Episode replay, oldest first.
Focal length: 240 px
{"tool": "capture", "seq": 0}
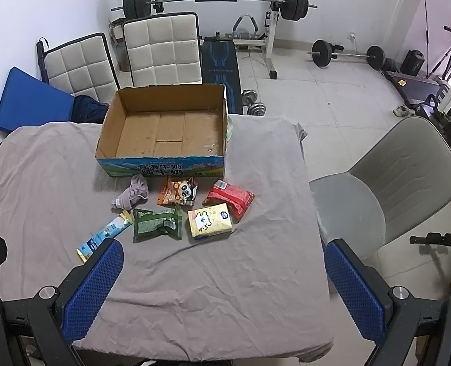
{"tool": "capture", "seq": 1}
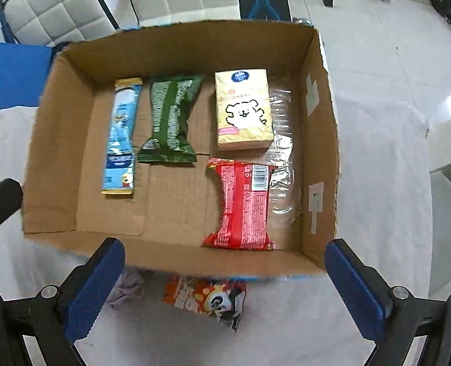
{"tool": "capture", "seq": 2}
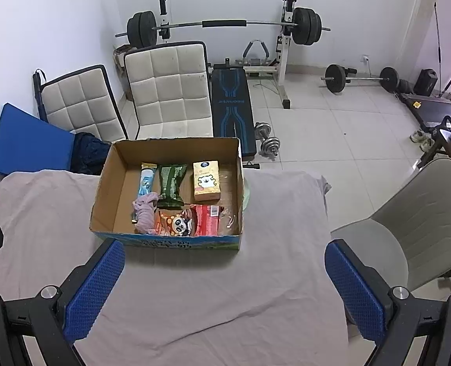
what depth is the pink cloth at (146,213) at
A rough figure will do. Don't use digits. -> Fifty-two centimetres.
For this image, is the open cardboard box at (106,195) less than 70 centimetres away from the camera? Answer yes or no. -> Yes.
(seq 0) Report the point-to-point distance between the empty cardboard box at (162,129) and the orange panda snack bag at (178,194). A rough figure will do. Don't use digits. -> Twenty-two centimetres.
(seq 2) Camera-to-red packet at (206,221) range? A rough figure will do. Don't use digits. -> Fifty-two centimetres.
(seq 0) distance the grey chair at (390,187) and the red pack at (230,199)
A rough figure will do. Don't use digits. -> Sixty-nine centimetres.
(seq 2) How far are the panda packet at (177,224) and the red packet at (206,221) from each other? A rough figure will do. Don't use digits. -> Six centimetres.
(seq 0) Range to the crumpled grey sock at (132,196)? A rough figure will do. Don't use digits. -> Fifty-six centimetres.
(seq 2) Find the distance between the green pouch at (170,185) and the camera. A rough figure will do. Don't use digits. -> Fifty-six centimetres.
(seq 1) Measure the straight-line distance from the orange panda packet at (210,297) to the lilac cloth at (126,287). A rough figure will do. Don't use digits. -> Eleven centimetres.
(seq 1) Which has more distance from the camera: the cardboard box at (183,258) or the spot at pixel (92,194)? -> The spot at pixel (92,194).
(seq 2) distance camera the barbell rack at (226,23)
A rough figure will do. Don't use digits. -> One hundred forty-two centimetres.
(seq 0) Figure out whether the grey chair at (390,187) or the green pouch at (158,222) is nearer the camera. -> The green pouch.
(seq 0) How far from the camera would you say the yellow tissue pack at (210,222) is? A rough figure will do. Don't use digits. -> Fifty-three centimetres.
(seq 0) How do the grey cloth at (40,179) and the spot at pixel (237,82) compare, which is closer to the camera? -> The grey cloth at (40,179).
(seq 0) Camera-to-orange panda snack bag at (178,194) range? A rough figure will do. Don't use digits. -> Fifty-seven centimetres.
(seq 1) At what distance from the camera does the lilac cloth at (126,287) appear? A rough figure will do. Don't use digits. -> Twenty-seven centimetres.
